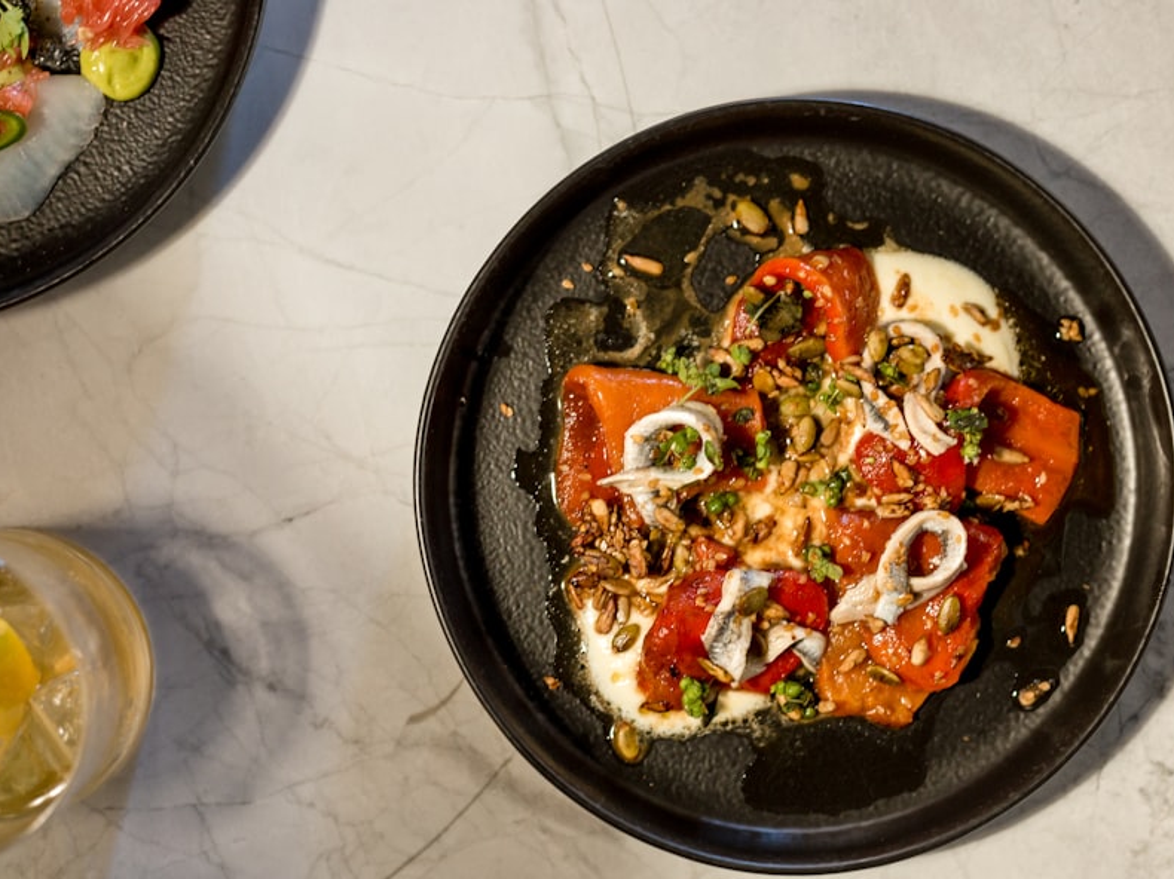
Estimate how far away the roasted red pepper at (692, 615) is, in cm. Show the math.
Edge pixels: (647, 633), (825, 633)
Actual size ≈ 6.3 cm
Size in pixels = 825 − 647 = 178 px
Focal length ≈ 2400 px
Depth = focal length × actual size / size in pixels = 2400 × 6.3 / 178 = 84.9 cm
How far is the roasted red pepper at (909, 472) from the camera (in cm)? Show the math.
Edge pixels: (851, 465), (967, 480)
Actual size ≈ 4.1 cm
Size in pixels = √((967 − 851)² + (480 − 465)²) = 117 px
Depth = focal length × actual size / size in pixels = 2400 × 4.1 / 117 = 84.1 cm
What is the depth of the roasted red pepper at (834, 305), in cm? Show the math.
Edge pixels: (748, 285), (878, 286)
Actual size ≈ 4.6 cm
Size in pixels = √((878 − 748)² + (286 − 285)²) = 130 px
Depth = focal length × actual size / size in pixels = 2400 × 4.6 / 130 = 84.9 cm
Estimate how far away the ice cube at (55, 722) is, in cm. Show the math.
Edge pixels: (59, 673), (70, 767)
Actual size ≈ 3.3 cm
Size in pixels = √((70 − 59)² + (767 − 673)²) = 95 px
Depth = focal length × actual size / size in pixels = 2400 × 3.3 / 95 = 83.4 cm
